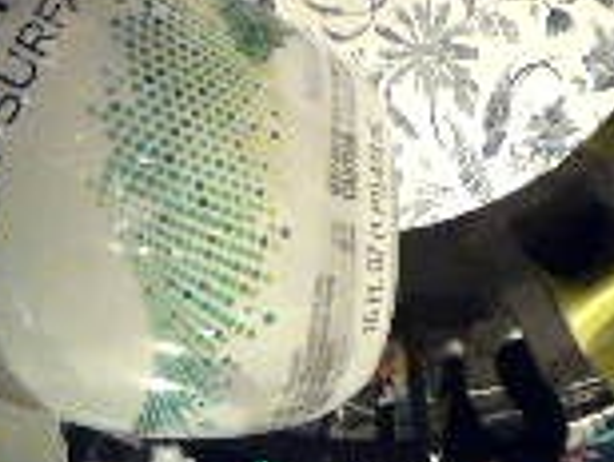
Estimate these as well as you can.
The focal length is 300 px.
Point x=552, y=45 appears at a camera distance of 7.9 in.
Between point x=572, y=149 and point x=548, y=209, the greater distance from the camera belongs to point x=548, y=209.
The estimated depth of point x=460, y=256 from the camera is 51.6 in.
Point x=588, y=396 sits 59.7 in from the camera.
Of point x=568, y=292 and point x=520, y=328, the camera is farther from point x=520, y=328.
